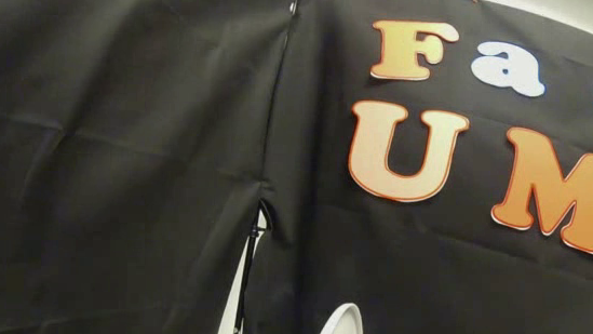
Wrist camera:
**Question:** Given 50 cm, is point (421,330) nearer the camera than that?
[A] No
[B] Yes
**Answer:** A

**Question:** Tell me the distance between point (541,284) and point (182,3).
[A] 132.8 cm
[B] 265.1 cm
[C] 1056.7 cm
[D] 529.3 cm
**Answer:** A

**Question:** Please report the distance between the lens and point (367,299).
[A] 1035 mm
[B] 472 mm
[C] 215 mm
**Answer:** A

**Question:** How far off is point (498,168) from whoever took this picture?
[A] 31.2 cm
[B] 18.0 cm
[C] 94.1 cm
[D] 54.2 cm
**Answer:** C

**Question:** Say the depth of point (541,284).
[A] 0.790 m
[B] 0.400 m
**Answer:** A

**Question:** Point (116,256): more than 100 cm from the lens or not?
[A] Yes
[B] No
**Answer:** B

